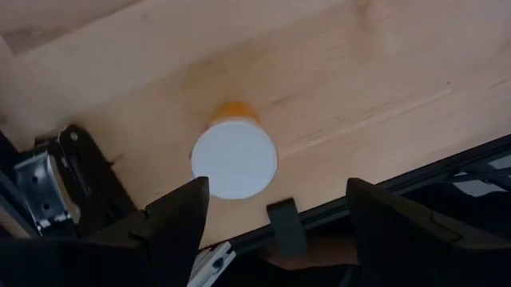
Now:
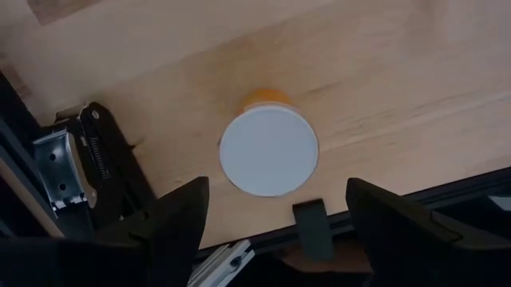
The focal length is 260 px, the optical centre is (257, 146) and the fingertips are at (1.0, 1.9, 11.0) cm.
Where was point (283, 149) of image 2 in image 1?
[245, 158]
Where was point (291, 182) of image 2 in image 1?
[255, 186]
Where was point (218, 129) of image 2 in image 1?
[189, 143]
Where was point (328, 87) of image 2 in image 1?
[288, 97]
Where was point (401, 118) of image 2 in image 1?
[354, 121]
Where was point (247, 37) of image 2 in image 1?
[212, 56]
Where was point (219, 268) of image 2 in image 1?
[202, 270]
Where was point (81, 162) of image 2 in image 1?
[63, 181]
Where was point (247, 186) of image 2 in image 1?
[219, 192]
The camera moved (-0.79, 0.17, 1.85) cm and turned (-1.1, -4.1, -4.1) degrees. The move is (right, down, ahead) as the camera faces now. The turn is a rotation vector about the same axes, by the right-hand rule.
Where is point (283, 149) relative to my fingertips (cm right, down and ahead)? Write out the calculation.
Same point in image 1: (245, 158)
Lens distortion: small
Without the rotation = (245, 158) rotated by (1.1, 4.1, 4.1) degrees = (263, 153)
Parallax in x = 263 − 283 = -20 px
Pixels from centre = 263 − 257 = 6 px
Depth = (focal length × move right − pixels from centre × move ahead) / parallax = (260 × (-0.79) − 6 × 1.85) / (-20) = (-205.4 − 11.1) / (-20) = -216.5 / (-20) = 10.8 cm
Right of the camera = (x − centre x) × depth / focal length = (283 − 257) × 10.8 / 260 = 1.1 cm
Down from the camera = (y − centre y) × depth / focal length = (149 − 146) × 10.8 / 260 = 0.1 cm
Offset = (right, down, depth) − fingertips = (1.1, 0.1, 10.8) − (1.0, 1.9, 11.0) = (0.1, -1.8, -0.2) cm
Is that point where the fingertips would close? maybe
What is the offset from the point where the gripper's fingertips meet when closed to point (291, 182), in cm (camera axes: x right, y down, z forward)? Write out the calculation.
Same point in image 1: (255, 186)
Lens distortion: small
Without the rotation = (255, 186) rotated by (1.1, 4.1, 4.1) degrees = (271, 181)
Parallax in x = 271 − 291 = -20 px
Pixels from centre = 271 − 257 = 14 px
Depth = (focal length × move right − pixels from centre × move ahead) / parallax = (260 × (-0.79) − 14 × 1.85) / (-20) = (-205.4 − 25.9) / (-20) = -231.3 / (-20) = 11.6 cm
Right of the camera = (x − centre x) × depth / focal length = (291 − 257) × 11.6 / 260 = 1.5 cm
Down from the camera = (y − centre y) × depth / focal length = (182 − 146) × 11.6 / 260 = 1.6 cm
Offset = (right, down, depth) − fingertips = (1.5, 1.6, 11.6) − (1.0, 1.9, 11.0) = (0.5, -0.3, 0.6) cm
Is that point where the fingertips would close? maybe
